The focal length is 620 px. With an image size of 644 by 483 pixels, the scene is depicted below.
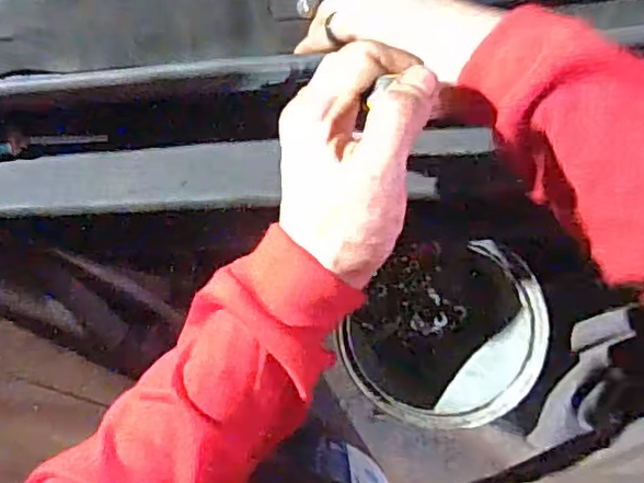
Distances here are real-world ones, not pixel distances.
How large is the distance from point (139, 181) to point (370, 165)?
0.706ft

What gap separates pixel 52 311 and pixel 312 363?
192 mm

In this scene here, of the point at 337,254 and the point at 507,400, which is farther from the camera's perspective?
the point at 507,400

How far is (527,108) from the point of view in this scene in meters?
0.310

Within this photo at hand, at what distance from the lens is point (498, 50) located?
1.034 ft

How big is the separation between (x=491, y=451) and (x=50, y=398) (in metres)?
0.524

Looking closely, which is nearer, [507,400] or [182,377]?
[182,377]

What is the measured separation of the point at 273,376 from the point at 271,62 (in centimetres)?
19.6

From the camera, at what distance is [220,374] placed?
0.924 ft

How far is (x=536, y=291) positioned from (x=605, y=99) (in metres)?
0.266

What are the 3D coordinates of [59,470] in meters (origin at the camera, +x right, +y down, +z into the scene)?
(-0.124, 0.107, 0.283)

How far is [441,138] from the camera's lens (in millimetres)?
422

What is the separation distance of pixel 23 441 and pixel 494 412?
0.365m

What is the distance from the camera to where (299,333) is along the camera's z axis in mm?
286

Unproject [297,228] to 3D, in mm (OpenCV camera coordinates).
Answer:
(-13, -7, 294)

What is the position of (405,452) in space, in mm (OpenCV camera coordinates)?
(86, 234, 748)

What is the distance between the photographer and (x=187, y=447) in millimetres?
274

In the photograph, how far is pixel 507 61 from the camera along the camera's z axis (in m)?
0.313

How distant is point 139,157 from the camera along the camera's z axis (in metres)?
0.442

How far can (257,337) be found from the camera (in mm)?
283
